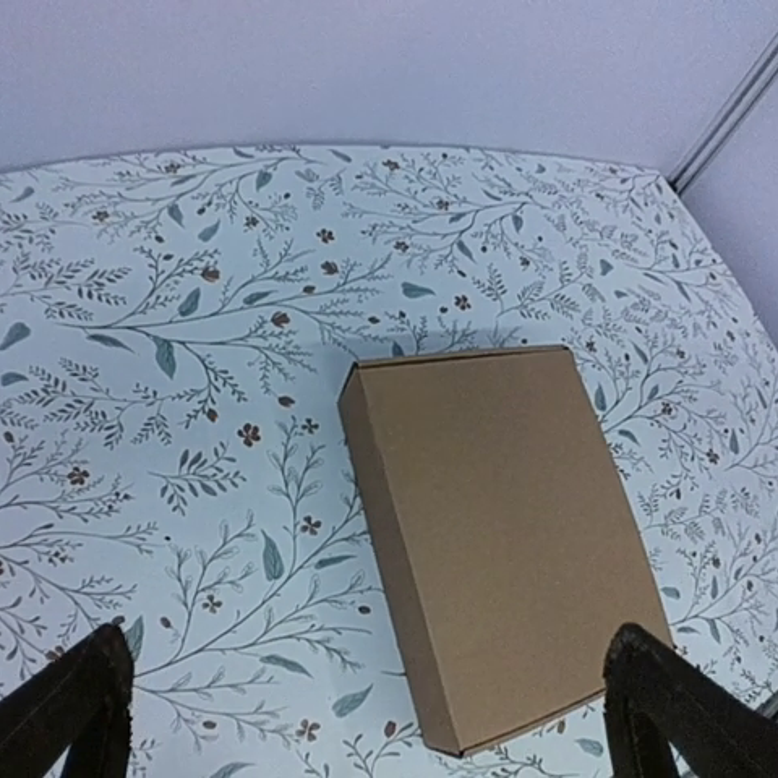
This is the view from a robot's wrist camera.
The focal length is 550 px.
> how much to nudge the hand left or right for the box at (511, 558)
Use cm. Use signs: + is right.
9.0
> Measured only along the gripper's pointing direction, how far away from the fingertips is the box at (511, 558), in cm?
19.1
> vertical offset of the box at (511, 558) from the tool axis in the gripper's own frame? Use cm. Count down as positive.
15.4
